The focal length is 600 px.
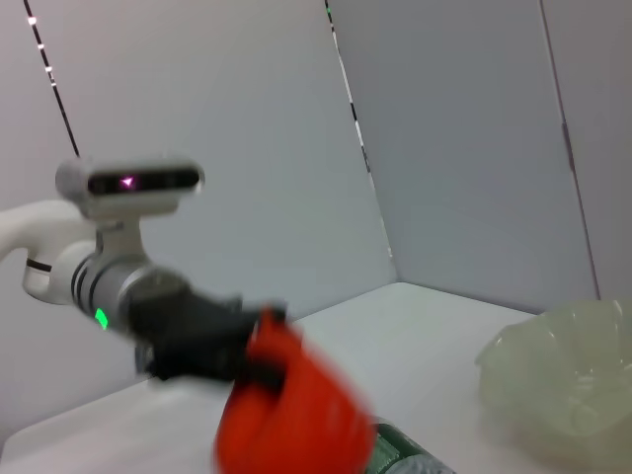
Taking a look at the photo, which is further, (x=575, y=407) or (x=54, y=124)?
(x=54, y=124)

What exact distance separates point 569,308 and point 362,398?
21.3 cm

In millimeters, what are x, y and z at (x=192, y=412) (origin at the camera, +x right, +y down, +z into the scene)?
(-147, 196, 677)

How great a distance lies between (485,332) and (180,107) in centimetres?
50.2

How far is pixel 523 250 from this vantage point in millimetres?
683

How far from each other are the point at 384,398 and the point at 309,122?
471 mm

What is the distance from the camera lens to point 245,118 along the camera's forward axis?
86.9 centimetres

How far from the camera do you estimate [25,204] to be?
76.3 centimetres

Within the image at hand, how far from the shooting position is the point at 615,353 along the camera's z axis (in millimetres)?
515

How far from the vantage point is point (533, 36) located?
575 millimetres

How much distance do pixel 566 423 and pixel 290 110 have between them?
0.596 meters

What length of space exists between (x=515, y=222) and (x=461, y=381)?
0.204m

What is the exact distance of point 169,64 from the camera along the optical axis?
82.3 centimetres

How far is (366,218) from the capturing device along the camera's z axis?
958mm

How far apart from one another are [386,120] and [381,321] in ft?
0.945

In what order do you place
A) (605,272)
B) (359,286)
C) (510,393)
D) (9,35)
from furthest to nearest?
(359,286) > (9,35) > (605,272) > (510,393)

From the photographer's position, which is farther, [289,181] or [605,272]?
[289,181]

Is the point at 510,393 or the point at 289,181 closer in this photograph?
the point at 510,393

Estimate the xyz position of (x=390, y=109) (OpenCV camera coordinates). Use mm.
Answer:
(96, -182, 844)

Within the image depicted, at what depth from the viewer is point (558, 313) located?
1.760 feet

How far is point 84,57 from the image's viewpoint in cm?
78.1

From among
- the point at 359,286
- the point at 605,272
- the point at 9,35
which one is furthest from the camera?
the point at 359,286

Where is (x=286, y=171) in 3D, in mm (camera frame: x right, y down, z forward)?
(-54, -101, 899)
